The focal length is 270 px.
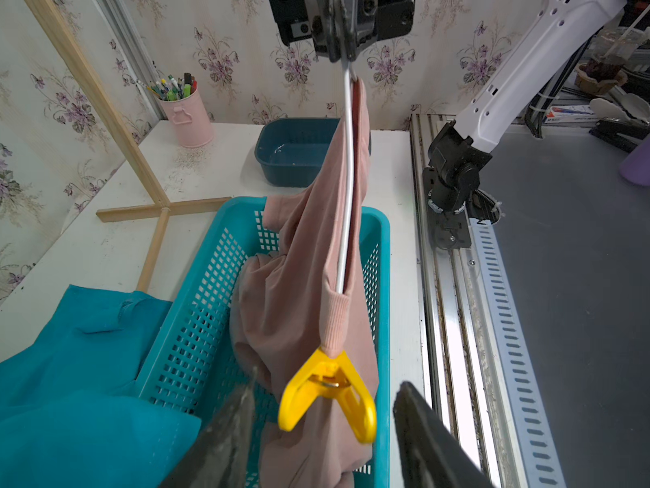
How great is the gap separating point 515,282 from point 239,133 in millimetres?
697

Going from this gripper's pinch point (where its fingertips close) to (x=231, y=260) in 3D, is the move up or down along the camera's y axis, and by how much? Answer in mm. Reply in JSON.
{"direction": "up", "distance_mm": 26}

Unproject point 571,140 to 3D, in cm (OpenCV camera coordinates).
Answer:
(59.4, -23.5, 65.4)

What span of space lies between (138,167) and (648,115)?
1.125 meters

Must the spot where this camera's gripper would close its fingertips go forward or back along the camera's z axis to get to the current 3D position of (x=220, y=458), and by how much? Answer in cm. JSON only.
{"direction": "back", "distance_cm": 2.7}

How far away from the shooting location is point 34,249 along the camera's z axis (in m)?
0.539

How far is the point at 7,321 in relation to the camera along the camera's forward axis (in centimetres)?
45.0

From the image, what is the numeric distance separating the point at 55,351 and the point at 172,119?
48.6 cm

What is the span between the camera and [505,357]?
1.268 feet

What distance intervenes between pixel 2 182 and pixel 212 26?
0.522m

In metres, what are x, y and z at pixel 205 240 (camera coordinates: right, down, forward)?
(-0.171, -0.004, 0.391)

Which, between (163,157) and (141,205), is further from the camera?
(163,157)

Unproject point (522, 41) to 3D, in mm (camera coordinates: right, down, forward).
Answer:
(256, -246, 351)

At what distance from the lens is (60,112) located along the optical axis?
1.873 feet

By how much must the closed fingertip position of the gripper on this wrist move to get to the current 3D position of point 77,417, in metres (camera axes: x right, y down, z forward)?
(-0.108, 0.022, 0.025)

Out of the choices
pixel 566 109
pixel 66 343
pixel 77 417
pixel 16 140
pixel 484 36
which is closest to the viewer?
pixel 77 417

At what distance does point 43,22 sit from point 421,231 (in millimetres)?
604

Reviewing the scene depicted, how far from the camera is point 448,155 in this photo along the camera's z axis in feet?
1.443

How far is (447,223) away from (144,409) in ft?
1.642

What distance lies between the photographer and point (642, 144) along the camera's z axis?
542 mm

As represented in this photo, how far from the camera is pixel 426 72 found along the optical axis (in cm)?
67.0

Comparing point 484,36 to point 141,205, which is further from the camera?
point 484,36

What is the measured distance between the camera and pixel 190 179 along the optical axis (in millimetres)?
632

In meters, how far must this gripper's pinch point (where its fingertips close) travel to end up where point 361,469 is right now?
0.228

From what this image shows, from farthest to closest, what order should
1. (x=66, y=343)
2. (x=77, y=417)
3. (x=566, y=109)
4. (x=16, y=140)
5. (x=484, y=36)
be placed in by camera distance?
(x=566, y=109) > (x=484, y=36) > (x=16, y=140) > (x=66, y=343) > (x=77, y=417)

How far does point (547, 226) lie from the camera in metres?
0.511
